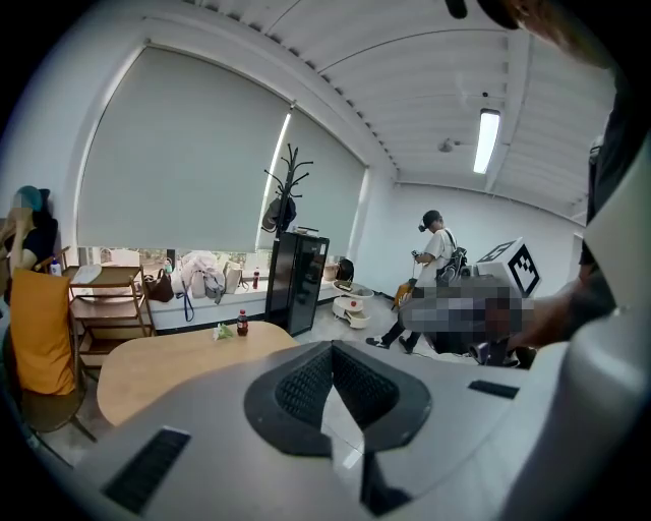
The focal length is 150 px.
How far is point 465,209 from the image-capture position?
2352mm

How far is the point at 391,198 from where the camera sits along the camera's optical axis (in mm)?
3226

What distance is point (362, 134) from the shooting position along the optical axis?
1.846 metres

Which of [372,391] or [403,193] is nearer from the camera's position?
[372,391]

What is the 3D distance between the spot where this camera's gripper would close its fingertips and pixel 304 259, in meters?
1.266

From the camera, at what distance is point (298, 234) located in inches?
50.23

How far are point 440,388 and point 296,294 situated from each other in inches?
55.08

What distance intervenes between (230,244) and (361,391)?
5.414ft

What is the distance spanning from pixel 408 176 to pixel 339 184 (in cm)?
185.9

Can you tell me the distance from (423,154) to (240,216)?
9.771 feet

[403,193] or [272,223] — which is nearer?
[272,223]

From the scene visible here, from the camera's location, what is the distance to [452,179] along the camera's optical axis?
234.2cm

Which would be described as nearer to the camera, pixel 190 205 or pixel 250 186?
pixel 190 205

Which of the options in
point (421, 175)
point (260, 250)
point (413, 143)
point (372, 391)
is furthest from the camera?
point (421, 175)

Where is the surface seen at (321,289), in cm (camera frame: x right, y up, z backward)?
(-9.4, -41.6, -232.2)

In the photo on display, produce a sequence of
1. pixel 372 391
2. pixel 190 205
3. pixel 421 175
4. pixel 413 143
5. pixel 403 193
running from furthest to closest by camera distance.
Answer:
1. pixel 403 193
2. pixel 421 175
3. pixel 413 143
4. pixel 190 205
5. pixel 372 391

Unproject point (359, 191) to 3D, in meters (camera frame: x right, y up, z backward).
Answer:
(0.579, 1.300, -2.643)

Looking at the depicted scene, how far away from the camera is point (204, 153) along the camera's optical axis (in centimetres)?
94.6

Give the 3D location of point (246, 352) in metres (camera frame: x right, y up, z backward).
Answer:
(-0.412, -0.457, -0.659)

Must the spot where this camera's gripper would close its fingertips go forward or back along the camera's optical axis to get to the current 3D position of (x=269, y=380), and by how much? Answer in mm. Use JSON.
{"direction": "back", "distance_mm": 47}

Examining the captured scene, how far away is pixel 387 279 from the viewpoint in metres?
3.317

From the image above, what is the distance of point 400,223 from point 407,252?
67.1 cm

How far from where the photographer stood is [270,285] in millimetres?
1271

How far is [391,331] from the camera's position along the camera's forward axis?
151.4 centimetres

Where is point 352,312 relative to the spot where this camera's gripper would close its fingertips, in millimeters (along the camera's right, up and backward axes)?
(327, -642, -1928)

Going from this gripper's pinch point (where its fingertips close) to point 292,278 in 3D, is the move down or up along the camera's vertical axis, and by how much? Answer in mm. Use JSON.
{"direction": "down", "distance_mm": 87}

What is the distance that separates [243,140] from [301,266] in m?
1.354
